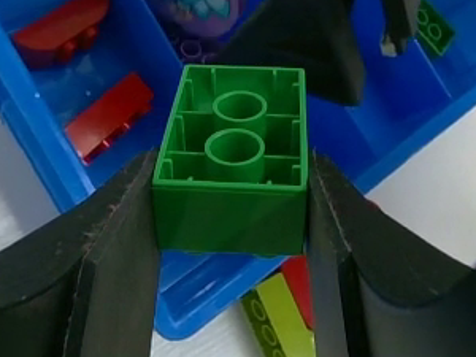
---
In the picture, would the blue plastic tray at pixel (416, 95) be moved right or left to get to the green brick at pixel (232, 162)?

left

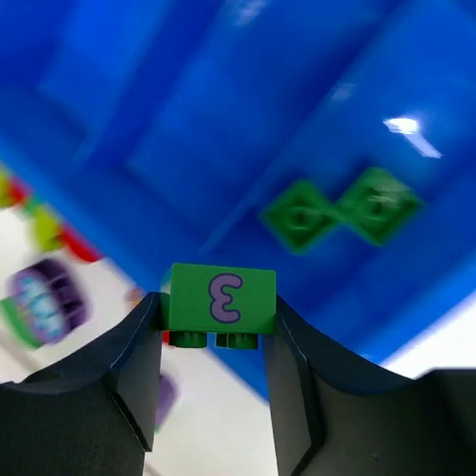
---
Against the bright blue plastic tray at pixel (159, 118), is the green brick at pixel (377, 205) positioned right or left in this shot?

right

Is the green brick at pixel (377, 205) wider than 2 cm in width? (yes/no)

yes

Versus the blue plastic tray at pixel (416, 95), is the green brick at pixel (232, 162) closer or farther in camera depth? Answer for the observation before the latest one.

closer

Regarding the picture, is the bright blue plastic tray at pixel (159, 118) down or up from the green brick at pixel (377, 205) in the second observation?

up

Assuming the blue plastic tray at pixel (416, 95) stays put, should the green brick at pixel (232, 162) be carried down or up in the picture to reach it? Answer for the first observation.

up

